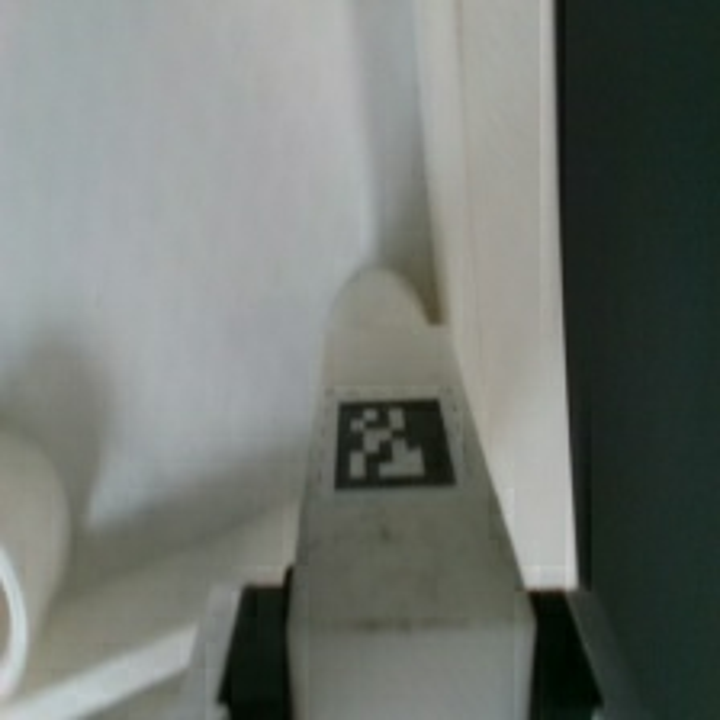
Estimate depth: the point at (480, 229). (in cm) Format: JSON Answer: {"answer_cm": 12.2}
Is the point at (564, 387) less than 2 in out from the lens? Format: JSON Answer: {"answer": false}
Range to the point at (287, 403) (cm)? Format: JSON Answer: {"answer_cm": 15.6}
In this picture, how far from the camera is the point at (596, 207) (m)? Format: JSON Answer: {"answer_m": 0.151}
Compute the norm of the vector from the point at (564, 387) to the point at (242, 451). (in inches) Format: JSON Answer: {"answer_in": 3.7}
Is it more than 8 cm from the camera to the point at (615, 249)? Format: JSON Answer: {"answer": true}
